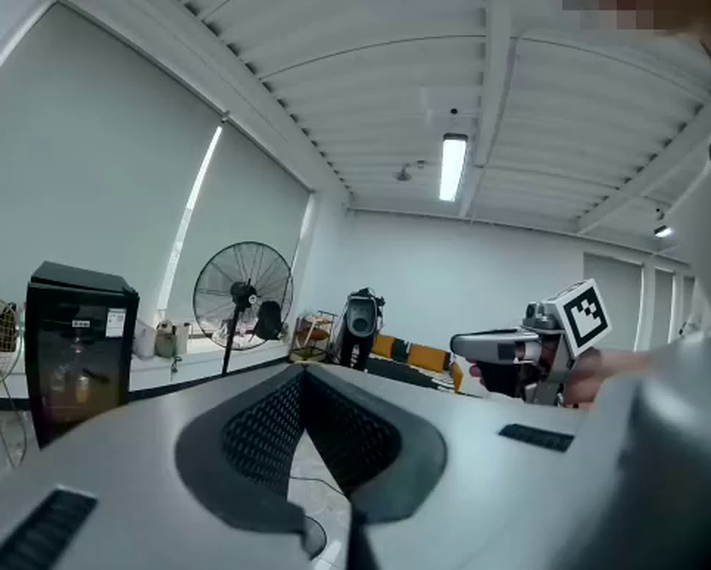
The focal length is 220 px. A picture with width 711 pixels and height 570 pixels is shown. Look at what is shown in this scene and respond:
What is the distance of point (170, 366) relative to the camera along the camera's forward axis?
1378mm

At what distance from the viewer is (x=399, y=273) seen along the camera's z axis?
12.292ft

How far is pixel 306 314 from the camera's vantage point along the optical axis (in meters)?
3.235

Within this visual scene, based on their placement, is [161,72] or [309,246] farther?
[309,246]

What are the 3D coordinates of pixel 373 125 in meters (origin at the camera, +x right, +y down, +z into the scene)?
(0.250, -1.635, 1.996)

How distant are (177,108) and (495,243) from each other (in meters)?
4.377

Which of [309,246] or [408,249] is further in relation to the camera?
[408,249]

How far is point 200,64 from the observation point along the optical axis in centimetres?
90.9

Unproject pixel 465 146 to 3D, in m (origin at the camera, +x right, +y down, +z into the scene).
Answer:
(0.915, -1.042, 1.519)

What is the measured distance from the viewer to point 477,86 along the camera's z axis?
1.271 m

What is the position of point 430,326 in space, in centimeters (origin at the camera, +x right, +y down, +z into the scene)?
(118.0, 65.2, 353.6)

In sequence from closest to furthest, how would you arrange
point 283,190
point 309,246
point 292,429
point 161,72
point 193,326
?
1. point 292,429
2. point 161,72
3. point 193,326
4. point 283,190
5. point 309,246

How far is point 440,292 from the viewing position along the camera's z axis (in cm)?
354.6

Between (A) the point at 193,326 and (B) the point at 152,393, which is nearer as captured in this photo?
(B) the point at 152,393

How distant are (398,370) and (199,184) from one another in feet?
10.491

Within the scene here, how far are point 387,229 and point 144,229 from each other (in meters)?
3.517

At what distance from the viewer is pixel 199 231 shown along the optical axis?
160.1cm

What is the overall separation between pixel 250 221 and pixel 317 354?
231.3 cm

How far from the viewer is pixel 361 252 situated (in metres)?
3.942

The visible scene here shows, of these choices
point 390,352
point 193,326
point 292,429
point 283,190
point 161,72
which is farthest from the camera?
point 390,352

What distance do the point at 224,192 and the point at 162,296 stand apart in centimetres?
112.3

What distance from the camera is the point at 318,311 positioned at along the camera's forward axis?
379.6cm

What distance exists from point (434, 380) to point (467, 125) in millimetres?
2918
